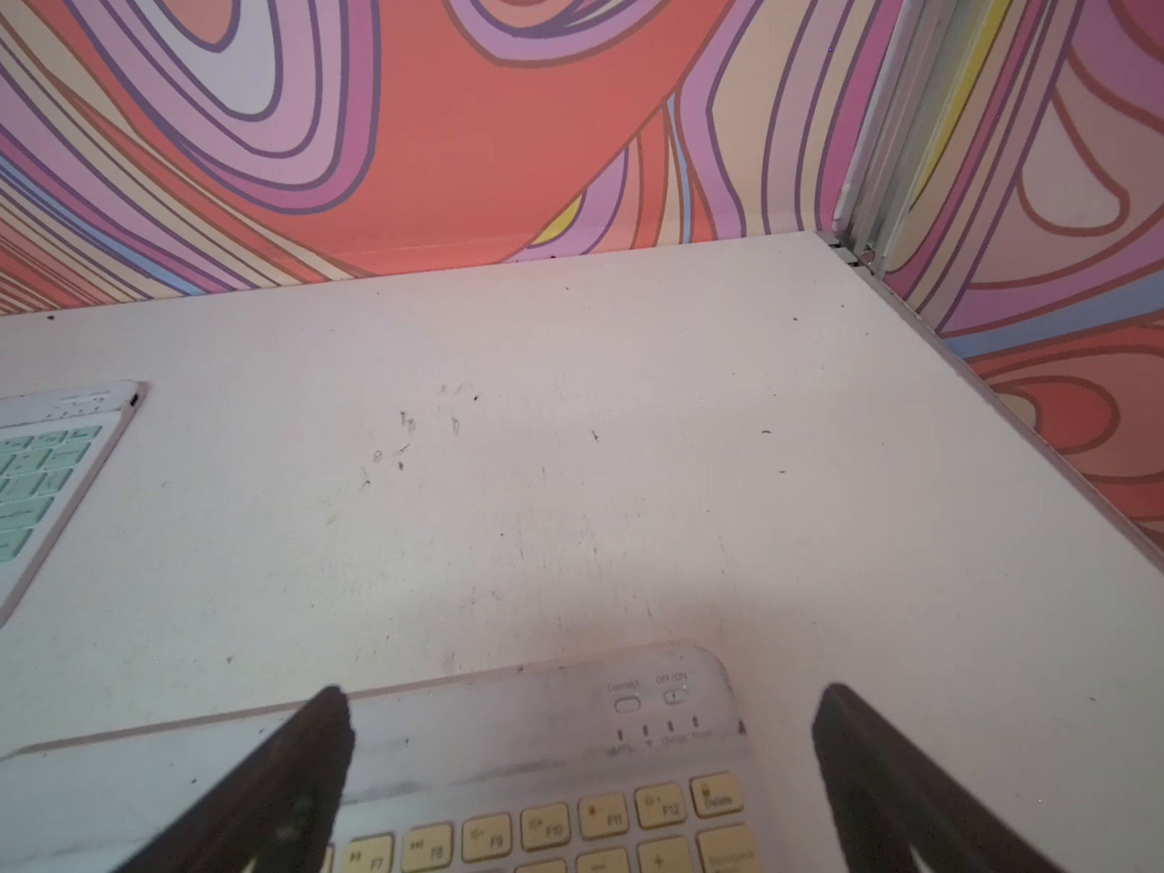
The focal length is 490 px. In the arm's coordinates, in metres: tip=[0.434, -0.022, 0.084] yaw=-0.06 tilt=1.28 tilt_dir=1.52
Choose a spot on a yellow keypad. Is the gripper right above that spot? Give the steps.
Yellow keypad: pixel (601, 810)
Spot straight below the gripper: (588, 808)
Offset right in the image: about 0.004 m
Offset up in the image: about -0.001 m
Image right, in the arm's axes = (cos(yaw), sin(yaw)) = (cos(-0.06), sin(-0.06)) = (0.998, -0.060)
Image up, in the arm's axes = (-sin(yaw), cos(yaw)) = (0.060, 0.998)
Move = offset right * image right + offset up * image up = 0.004 * (0.998, -0.060) + (-0.001) * (0.060, 0.998) = (0.004, -0.001) m
Goal = tip + move = (0.434, -0.022) + (0.004, -0.001) = (0.438, -0.023) m
Distance to move = sqrt(0.004^2 + (-0.001)^2) = 0.004 m
Lined up (within 0.02 m)? 0.004 < 0.02, so yes
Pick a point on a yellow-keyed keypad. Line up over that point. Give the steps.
Yellow-keyed keypad: pixel (543, 820)
Spot straight below the gripper: (588, 808)
Offset right in the image: about -0.013 m
Offset up in the image: about -0.003 m
Image right, in the arm's axes = (cos(yaw), sin(yaw)) = (cos(-0.06), sin(-0.06)) = (0.998, -0.060)
Image up, in the arm's axes = (-sin(yaw), cos(yaw)) = (0.060, 0.998)
Move = offset right * image right + offset up * image up = -0.013 * (0.998, -0.060) + (-0.003) * (0.060, 0.998) = (-0.013, -0.002) m
Goal = tip + move = (0.434, -0.022) + (-0.013, -0.002) = (0.421, -0.024) m
Distance to move = sqrt((-0.013)^2 + (-0.002)^2) = 0.013 m
Lined up before moving (within 0.02 m)? 0.013 < 0.02, so yes
